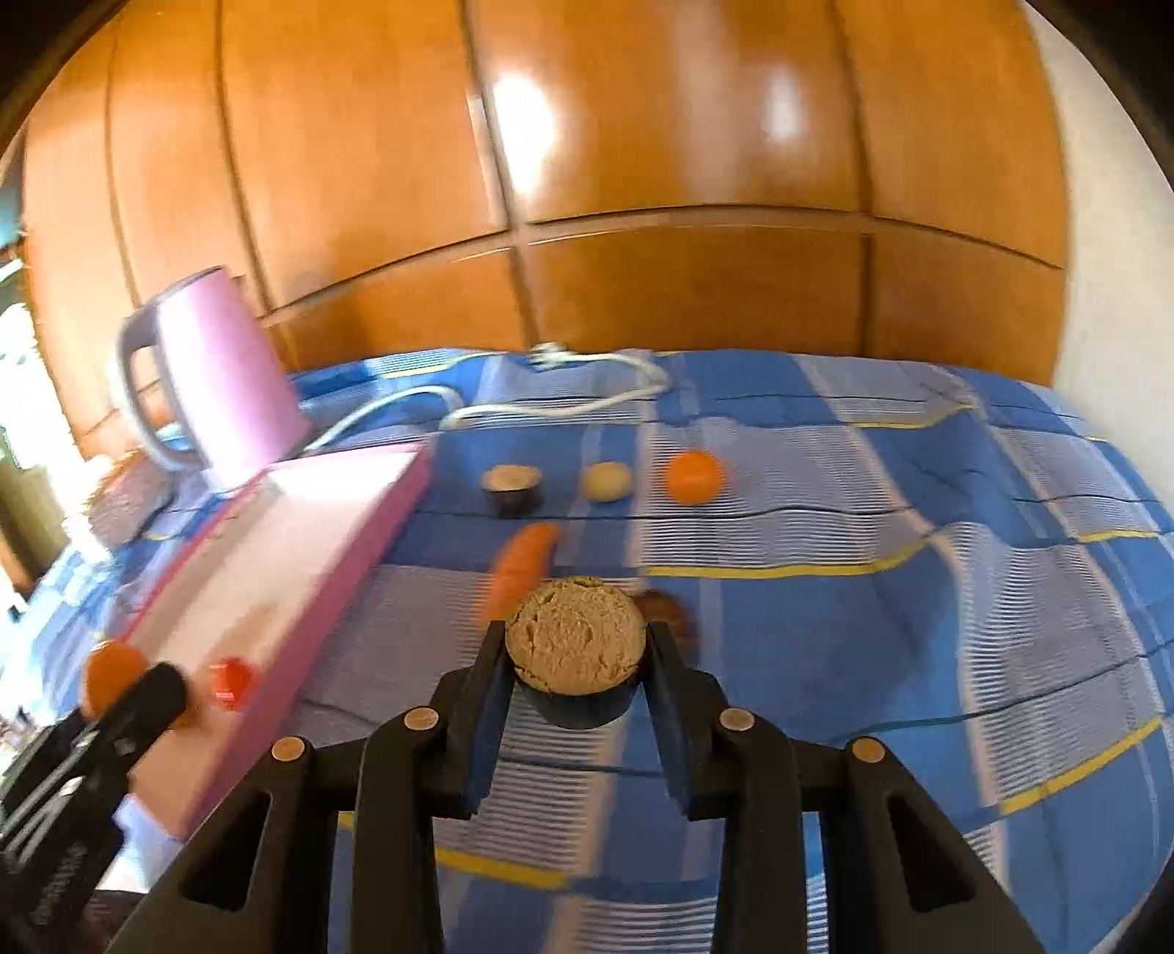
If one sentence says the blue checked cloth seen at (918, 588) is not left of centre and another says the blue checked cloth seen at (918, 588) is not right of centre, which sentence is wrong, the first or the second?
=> the second
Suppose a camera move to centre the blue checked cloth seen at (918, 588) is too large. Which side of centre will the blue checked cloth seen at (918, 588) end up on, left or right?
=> left
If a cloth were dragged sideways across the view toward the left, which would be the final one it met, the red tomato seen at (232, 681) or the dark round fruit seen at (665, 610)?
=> the red tomato
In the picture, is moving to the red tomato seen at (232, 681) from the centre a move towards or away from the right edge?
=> away from
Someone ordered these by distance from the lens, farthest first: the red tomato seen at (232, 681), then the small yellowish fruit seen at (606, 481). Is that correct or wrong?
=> wrong
